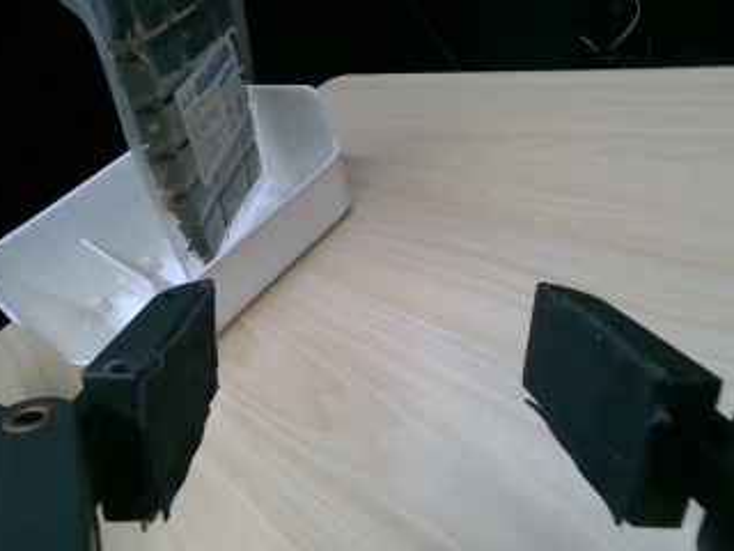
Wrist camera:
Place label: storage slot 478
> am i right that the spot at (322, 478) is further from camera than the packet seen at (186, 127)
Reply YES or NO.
NO
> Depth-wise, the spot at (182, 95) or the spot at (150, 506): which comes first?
Between the spot at (182, 95) and the spot at (150, 506), the one that comes first in depth is the spot at (150, 506).
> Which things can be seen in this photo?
White bin, wrapped package with label, wooden tabletop, black gripper jaws
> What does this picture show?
Two dark gripper jaws are held over a pale wood-grain tabletop, with a white plastic bin holding a clear-wrapped, labelled package at the left.
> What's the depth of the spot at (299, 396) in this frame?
The z-distance from the camera to the spot at (299, 396) is 268 millimetres.
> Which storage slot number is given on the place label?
The place label gives storage slot 478.
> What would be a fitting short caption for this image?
Robot gripper beside a white bin
